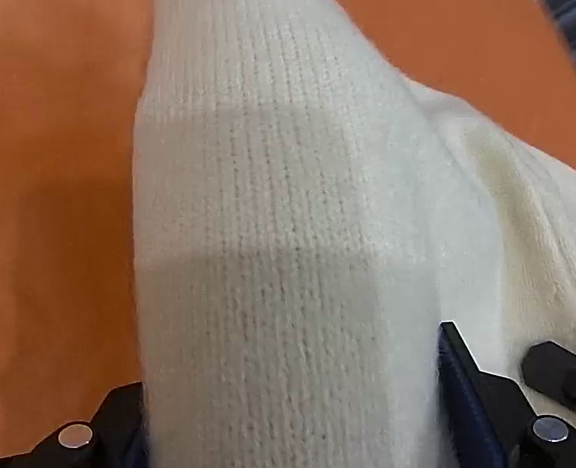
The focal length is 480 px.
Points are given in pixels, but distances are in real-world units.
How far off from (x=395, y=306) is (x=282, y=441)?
0.04 meters

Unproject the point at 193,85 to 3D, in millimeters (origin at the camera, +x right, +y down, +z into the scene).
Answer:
(-22, -33, 101)

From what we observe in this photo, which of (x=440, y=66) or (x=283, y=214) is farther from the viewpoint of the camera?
(x=440, y=66)

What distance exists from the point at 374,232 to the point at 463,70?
0.47 meters

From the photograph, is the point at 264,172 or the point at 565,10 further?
the point at 565,10

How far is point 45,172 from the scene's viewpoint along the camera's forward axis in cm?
21.8

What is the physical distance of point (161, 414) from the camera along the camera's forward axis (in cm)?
8.4

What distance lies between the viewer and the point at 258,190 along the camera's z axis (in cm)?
9.3

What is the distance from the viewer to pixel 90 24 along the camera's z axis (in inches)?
10.22

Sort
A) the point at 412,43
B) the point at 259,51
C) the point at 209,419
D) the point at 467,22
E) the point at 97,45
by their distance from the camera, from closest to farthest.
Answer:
the point at 209,419, the point at 259,51, the point at 97,45, the point at 412,43, the point at 467,22

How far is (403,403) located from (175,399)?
0.04 meters

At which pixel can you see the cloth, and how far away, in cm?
(282, 242), 9.0 cm

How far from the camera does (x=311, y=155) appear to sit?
0.10 meters

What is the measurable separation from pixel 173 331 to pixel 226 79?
55 mm

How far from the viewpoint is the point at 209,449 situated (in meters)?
0.08

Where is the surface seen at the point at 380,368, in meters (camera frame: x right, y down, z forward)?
(0.017, 0.026, 0.086)

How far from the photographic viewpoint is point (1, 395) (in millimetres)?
171

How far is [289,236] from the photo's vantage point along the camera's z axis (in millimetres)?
90
